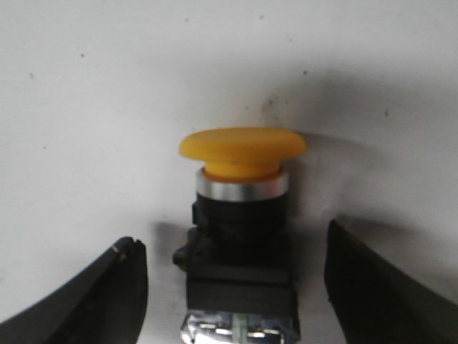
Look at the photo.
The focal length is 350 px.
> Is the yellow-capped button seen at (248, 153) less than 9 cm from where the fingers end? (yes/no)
Yes
